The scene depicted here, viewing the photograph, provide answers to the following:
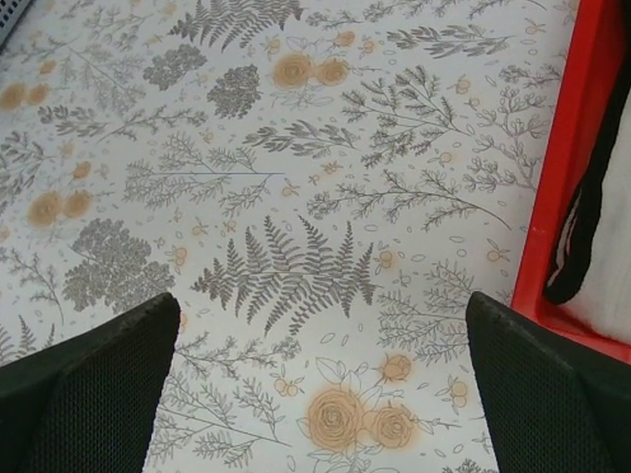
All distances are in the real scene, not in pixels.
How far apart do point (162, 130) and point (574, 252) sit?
0.387 metres

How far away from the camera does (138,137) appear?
507mm

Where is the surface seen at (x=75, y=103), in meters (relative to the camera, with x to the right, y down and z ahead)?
(-0.265, -0.147, 0.555)

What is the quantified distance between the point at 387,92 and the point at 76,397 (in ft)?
1.288

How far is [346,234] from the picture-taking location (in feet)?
1.308

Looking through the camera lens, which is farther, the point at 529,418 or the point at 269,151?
the point at 269,151

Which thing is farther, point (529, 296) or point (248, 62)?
point (248, 62)

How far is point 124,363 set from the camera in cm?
11.0

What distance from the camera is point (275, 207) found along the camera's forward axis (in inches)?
16.84

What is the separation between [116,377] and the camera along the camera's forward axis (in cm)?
10.6

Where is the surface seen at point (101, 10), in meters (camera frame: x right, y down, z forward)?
(-0.258, -0.272, 0.602)

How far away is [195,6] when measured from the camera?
1.811ft

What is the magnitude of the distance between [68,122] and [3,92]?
130mm

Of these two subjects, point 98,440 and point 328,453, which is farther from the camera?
point 328,453

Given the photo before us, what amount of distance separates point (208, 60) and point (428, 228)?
296 mm

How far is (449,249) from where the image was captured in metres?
0.368

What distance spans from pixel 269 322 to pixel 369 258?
93 mm

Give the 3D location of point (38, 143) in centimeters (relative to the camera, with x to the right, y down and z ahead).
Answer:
(-30.4, -10.3, 55.1)

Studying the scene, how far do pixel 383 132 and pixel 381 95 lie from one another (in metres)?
0.038

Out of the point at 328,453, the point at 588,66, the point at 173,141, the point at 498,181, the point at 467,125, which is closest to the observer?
the point at 588,66

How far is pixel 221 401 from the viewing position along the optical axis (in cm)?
38.1

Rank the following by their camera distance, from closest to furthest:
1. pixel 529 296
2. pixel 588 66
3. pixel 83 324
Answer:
pixel 529 296 → pixel 588 66 → pixel 83 324

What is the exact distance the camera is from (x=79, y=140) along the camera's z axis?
1.744 ft
